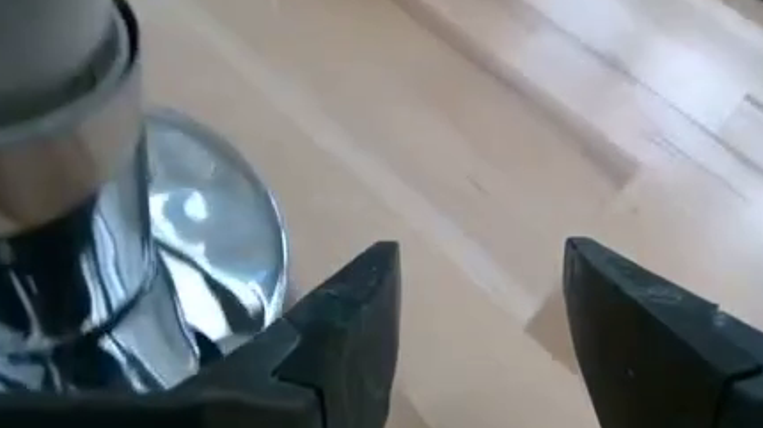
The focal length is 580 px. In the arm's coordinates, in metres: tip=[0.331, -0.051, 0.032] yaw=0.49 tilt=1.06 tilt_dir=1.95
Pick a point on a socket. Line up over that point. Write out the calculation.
Socket: at (39, 285)
Spot straight below the gripper: (438, 369)
Error right in the picture: about -0.075 m
Error up in the picture: about -0.011 m (measured parallel to the ground, though from here the point appears above the landing spot)
Picture right, in the arm's axes = (cos(yaw), sin(yaw)) = (cos(0.49), sin(0.49)) = (0.882, 0.471)
Picture up, in the arm's axes = (-sin(yaw), cos(yaw)) = (-0.471, 0.882)
Move = error right * picture right + error up * picture up = -0.075 * (0.882, 0.471) + (-0.011) * (-0.471, 0.882) = (-0.061, -0.045) m
Goal = tip + move = (0.331, -0.051) + (-0.061, -0.045) = (0.270, -0.096) m
Distance to move = sqrt((-0.061)^2 + (-0.045)^2) = 0.076 m
Lined up before the move (within 0.02 m)? 0.076 >= 0.02, so no
